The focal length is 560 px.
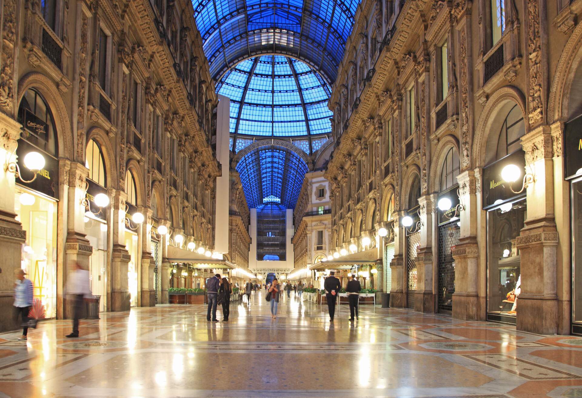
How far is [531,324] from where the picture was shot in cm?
1303

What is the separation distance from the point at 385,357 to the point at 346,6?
38805 mm

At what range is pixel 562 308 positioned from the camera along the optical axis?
1260 centimetres

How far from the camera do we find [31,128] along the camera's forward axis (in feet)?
50.4

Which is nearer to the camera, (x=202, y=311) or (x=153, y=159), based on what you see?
(x=202, y=311)

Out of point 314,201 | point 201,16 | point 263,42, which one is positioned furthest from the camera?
point 314,201

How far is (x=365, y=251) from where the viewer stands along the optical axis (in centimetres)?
3262

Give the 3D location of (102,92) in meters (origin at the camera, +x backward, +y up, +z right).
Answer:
(-20.81, 3.92, -6.99)

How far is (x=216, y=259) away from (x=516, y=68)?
20490mm

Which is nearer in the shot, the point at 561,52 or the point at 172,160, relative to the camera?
the point at 561,52

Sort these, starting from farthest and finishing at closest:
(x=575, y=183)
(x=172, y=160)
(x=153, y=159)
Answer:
(x=172, y=160)
(x=153, y=159)
(x=575, y=183)

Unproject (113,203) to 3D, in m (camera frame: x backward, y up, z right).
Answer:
(-22.55, -0.19, -7.10)

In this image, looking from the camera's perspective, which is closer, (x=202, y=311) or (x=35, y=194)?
(x=35, y=194)

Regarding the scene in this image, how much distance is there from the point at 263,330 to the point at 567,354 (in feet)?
22.9

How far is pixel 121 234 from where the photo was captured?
22.9 m

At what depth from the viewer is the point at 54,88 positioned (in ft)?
53.9

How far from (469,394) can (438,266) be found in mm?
16711

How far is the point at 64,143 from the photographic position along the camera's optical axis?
17.4m

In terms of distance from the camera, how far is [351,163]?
143ft

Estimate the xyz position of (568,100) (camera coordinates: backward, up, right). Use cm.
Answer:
(-1284, 225, 634)

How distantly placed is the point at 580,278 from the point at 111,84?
709 inches

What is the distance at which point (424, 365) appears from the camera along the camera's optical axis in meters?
7.93

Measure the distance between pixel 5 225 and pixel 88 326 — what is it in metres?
3.38
